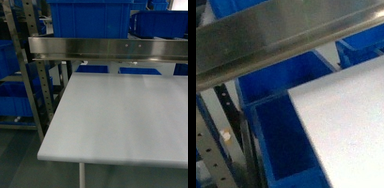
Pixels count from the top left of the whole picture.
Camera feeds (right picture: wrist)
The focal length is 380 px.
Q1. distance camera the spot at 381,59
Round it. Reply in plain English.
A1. The z-distance from the camera to the spot at 381,59 is 70 centimetres.

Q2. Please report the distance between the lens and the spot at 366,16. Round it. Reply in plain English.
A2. The spot at 366,16 lies at roughly 63 centimetres from the camera.

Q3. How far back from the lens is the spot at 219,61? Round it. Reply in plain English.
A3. Looking through the camera, the spot at 219,61 is about 61 centimetres away.

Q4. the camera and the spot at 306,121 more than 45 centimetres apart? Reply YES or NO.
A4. YES.

